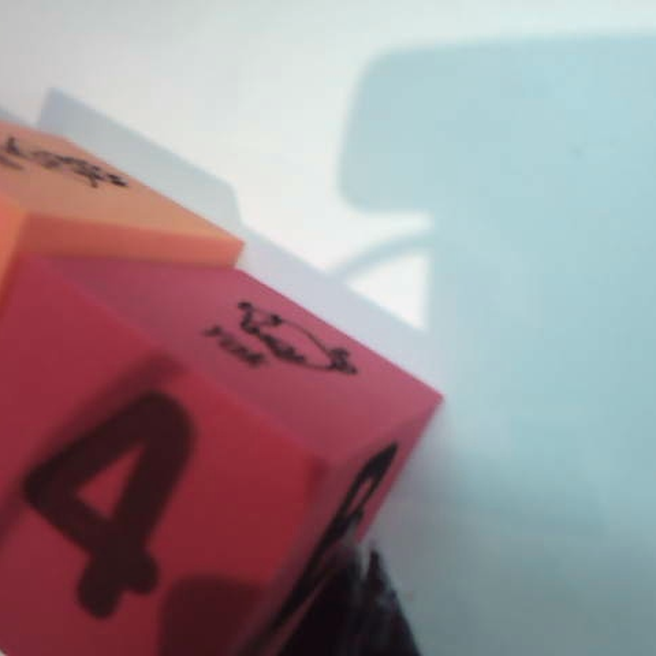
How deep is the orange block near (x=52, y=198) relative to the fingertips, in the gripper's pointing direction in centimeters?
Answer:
2.0 cm.
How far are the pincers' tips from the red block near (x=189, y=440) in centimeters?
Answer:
3.7 cm.
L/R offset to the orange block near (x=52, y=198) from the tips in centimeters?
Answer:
4.2 cm to the left.
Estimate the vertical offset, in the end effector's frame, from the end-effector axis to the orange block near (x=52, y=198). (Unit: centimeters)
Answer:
5.2 cm up.
